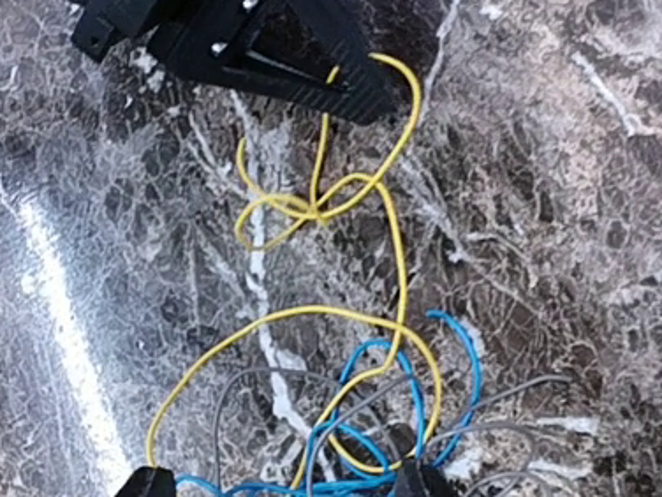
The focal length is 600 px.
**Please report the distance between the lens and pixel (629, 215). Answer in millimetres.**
213 millimeters

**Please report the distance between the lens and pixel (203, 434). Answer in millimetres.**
223 millimeters

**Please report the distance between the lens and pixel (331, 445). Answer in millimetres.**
215 millimeters

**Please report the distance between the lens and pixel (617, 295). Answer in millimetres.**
208 millimeters

